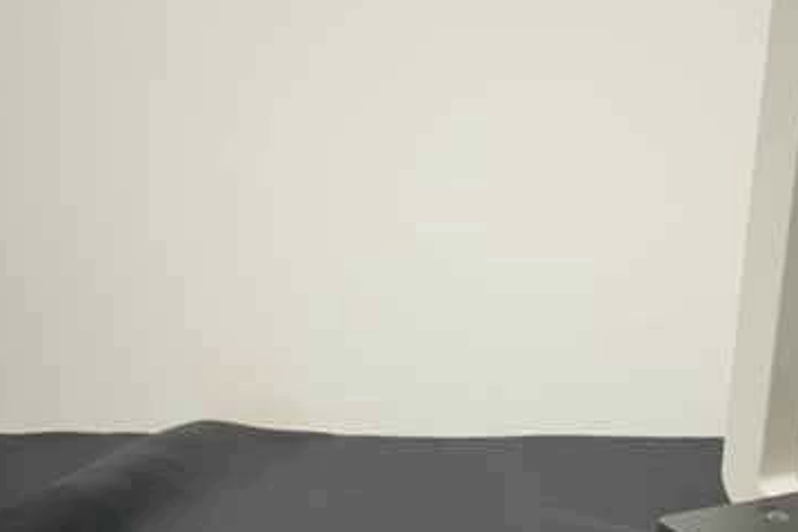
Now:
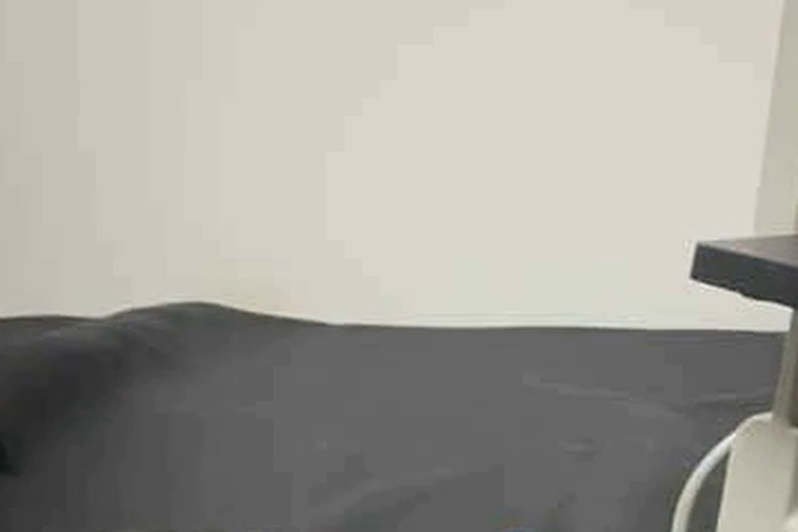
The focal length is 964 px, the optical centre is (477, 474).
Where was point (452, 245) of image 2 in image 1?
[456, 368]
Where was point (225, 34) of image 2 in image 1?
[238, 175]
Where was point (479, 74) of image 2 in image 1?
[480, 211]
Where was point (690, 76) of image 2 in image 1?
[683, 213]
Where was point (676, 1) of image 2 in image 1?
[669, 144]
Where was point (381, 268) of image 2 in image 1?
[387, 389]
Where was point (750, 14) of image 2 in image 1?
[740, 156]
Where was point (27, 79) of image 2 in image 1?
[49, 216]
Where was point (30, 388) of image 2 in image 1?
out of view
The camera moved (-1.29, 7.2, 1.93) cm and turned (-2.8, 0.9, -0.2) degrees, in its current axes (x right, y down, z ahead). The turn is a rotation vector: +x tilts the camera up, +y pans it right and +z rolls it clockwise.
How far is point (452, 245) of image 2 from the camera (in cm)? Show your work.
In image 1: (456, 368)
Lens distortion: small
Without the rotation = (456, 368) rotated by (2.8, -0.9, 0.2) degrees = (441, 320)
Disparity in y = 320 - 245 = 75 px
Pixels from centre = 320 - 474 = -154 px
Depth = (focal length * move down - pixels from centre * move ahead) / disparity = (964 * 7.2 - (-154) * 1.93) / 75 = (6940.8 - (-297.22)) / 75 = 7238.02 / 75 = 96.5 cm
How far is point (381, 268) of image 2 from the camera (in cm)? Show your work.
In image 1: (387, 389)
Lens distortion: small
Without the rotation = (387, 389) rotated by (2.8, -0.9, 0.2) degrees = (372, 341)
Disparity in y = 341 - 268 = 73 px
Pixels from centre = 341 - 474 = -133 px
Depth = (focal length * move down - pixels from centre * move ahead) / disparity = (964 * 7.2 - (-133) * 1.93) / 73 = (6940.8 - (-256.69)) / 73 = 7197.49 / 73 = 98.6 cm
